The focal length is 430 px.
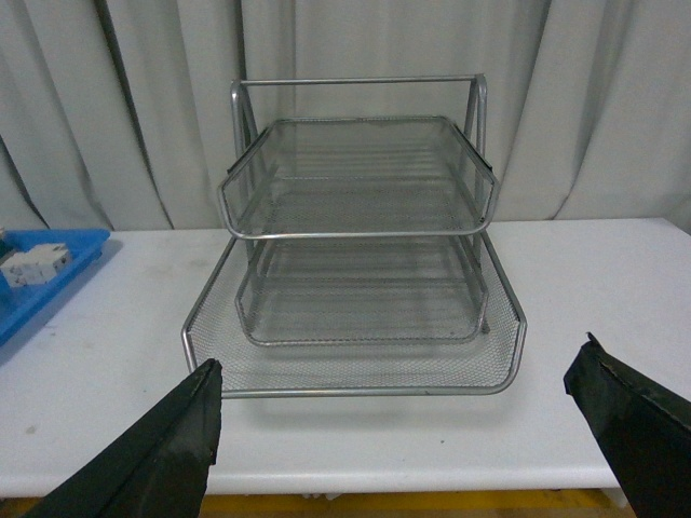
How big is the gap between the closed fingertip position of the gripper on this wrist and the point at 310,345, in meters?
0.40

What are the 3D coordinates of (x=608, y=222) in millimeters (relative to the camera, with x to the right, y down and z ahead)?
(445, -70, 724)

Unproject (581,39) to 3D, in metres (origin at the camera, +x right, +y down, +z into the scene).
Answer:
(0.315, -0.301, 0.570)

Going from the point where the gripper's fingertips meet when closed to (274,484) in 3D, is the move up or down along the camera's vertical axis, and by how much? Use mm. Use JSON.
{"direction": "down", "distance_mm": 162}

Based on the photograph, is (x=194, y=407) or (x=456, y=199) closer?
(x=194, y=407)

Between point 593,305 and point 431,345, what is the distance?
22.8 cm

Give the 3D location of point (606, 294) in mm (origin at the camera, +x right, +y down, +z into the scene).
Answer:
(342, 39, 561)

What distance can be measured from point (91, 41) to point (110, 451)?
0.68 meters

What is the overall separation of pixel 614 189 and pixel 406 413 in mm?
540

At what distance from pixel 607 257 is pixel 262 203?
506 mm

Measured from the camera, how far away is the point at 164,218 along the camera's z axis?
2.435 ft

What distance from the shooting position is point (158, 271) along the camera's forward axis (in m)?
0.64

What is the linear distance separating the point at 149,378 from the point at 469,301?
389 mm

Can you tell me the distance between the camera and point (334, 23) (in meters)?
0.58

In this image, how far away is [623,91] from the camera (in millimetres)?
596

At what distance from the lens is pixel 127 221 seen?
0.74 m

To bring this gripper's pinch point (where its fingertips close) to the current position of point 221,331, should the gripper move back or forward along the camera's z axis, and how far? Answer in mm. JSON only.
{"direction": "forward", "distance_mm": 276}

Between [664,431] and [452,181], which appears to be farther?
[452,181]

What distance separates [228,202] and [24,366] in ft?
1.03

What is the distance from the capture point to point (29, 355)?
19.43 inches

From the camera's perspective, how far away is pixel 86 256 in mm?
642

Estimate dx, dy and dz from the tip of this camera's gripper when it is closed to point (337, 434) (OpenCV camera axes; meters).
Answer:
(-0.016, 0.133, 0.292)

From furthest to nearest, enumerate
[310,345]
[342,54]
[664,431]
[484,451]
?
[342,54]
[310,345]
[484,451]
[664,431]

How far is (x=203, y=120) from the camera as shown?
2.055ft

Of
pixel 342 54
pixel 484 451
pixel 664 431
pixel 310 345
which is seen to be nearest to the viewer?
pixel 664 431

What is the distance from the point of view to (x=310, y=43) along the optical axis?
1.938 feet
